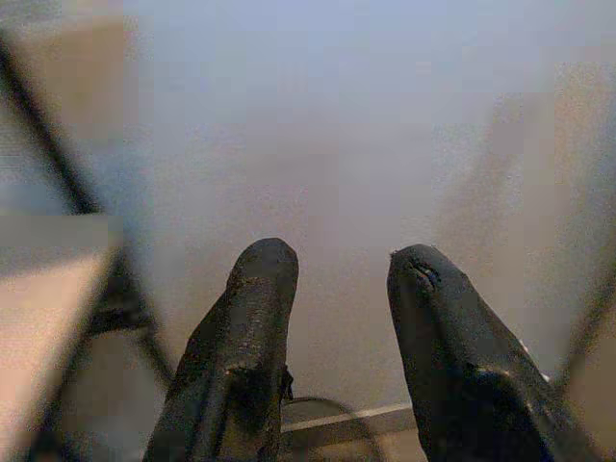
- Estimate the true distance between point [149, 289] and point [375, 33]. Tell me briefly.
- It comes to 15.4 in.
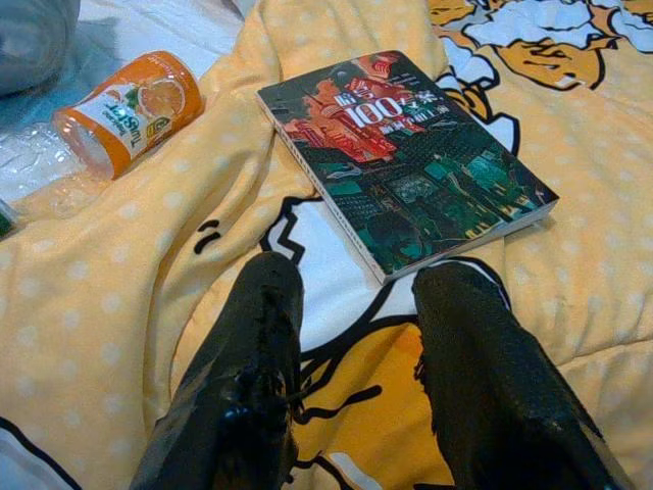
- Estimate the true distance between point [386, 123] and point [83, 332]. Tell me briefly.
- It comes to 9.7 in.
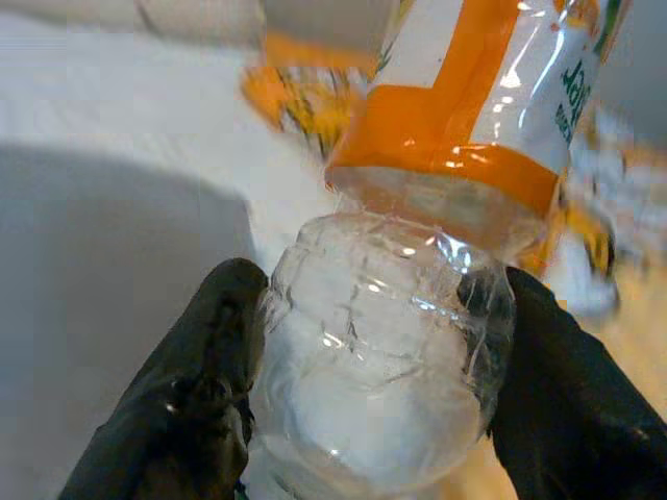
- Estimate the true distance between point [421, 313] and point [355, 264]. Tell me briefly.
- It comes to 0.6 in.
